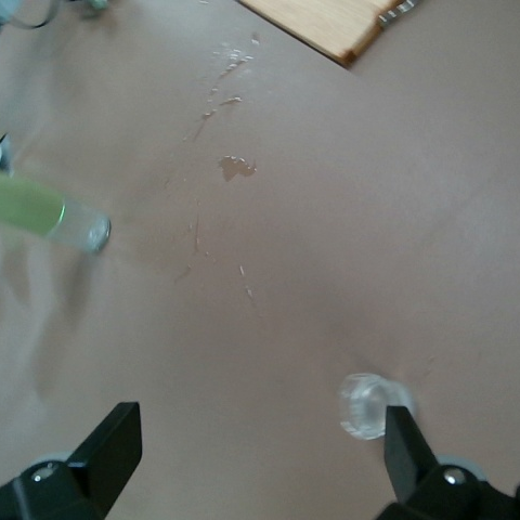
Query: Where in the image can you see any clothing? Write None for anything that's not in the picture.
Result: None
